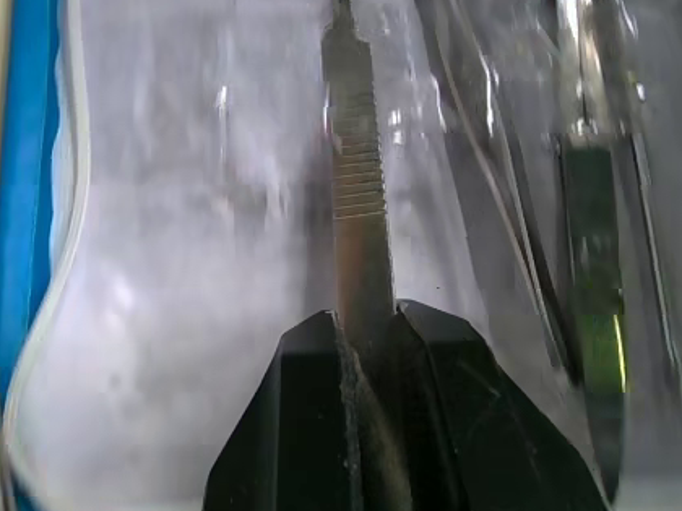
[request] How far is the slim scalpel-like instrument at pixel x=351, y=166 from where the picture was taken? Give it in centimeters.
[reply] About 10.6cm from the camera.
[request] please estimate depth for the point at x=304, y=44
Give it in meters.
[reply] It's roughly 0.138m from the lens.
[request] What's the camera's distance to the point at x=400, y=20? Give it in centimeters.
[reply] I'd estimate 14.1cm.
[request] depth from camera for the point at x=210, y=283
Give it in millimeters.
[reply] Maybe 120mm.
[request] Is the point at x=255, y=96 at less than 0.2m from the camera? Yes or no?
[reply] yes
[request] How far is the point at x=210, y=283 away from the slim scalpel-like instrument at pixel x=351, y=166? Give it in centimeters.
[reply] Around 3.6cm, point to point.
